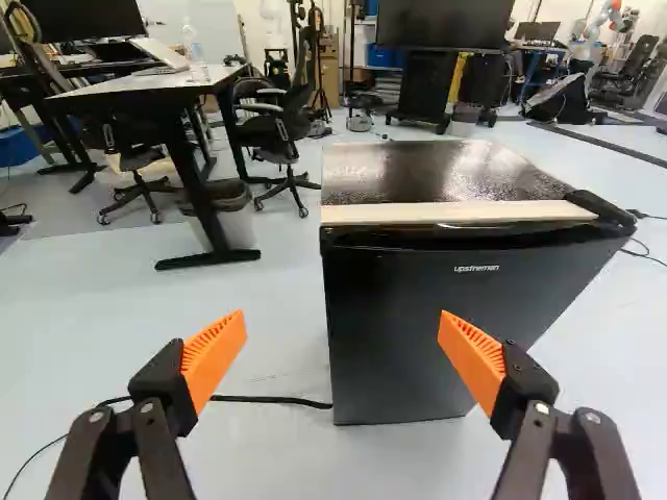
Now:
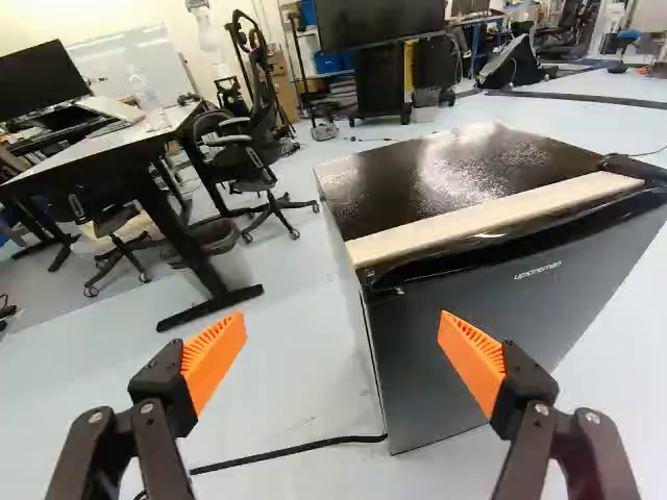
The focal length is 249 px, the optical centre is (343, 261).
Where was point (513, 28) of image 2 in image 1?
[571, 64]
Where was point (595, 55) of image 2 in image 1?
[649, 112]
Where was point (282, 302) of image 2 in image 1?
[275, 271]
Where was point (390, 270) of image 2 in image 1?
[350, 232]
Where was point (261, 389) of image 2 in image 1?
hidden
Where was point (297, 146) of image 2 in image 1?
[329, 131]
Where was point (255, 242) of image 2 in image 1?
[265, 211]
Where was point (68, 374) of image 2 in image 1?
[66, 286]
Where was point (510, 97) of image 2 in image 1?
[550, 132]
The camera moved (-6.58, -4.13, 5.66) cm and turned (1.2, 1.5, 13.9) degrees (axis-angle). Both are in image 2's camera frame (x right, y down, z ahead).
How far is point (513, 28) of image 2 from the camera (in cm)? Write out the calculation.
Same point in image 1: (571, 64)
Lens distortion: too large to triangulate
Depth by eye ≈ 368.8 cm
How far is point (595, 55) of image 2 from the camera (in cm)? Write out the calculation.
Same point in image 1: (649, 112)
Lens distortion: too large to triangulate
Depth by eye ≈ 503.2 cm
